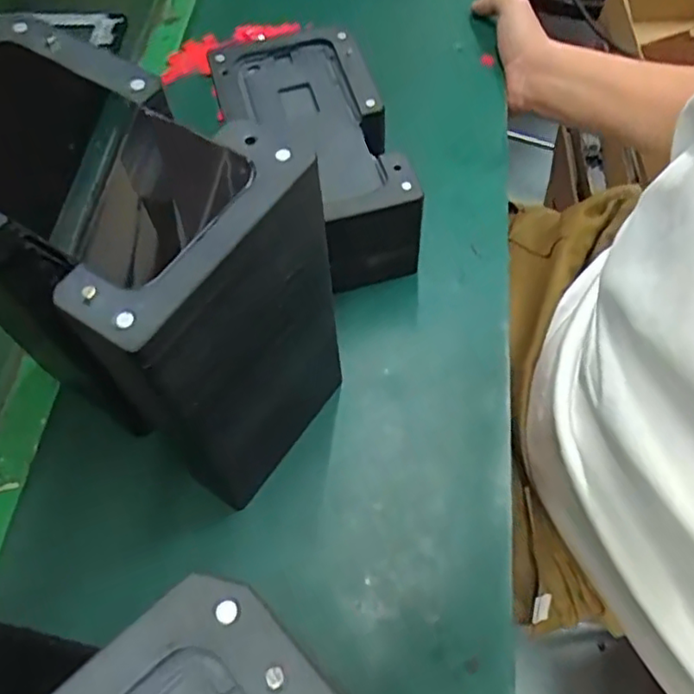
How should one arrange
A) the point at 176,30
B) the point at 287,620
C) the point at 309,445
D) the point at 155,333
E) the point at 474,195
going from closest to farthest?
the point at 155,333 → the point at 287,620 → the point at 309,445 → the point at 474,195 → the point at 176,30

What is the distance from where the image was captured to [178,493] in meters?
0.405

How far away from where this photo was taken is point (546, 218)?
0.710 meters

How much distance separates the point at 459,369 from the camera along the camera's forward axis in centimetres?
44.3

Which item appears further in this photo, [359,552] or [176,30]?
[176,30]

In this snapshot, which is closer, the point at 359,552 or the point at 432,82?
the point at 359,552

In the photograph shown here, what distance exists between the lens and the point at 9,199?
18.24 inches

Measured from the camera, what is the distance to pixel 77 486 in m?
0.414

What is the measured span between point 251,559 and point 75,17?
585mm

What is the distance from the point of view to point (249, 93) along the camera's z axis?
479mm

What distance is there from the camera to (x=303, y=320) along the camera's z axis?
34.0cm

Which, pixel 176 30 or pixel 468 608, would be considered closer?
pixel 468 608

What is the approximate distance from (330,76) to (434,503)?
1.042 ft

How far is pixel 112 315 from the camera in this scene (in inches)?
9.09

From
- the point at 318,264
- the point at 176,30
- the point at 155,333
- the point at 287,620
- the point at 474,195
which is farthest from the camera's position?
the point at 176,30

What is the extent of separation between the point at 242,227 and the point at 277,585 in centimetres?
22.7

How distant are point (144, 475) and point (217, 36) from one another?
0.455 meters

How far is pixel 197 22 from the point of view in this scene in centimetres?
64.6

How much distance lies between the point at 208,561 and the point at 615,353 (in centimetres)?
25.3

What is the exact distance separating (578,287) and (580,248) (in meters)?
0.049

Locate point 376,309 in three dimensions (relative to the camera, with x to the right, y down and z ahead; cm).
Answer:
(2.2, -2.7, 47.5)

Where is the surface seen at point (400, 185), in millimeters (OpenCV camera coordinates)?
(34, -105, 421)

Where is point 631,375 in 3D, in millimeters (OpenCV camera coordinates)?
(133, 13, 303)
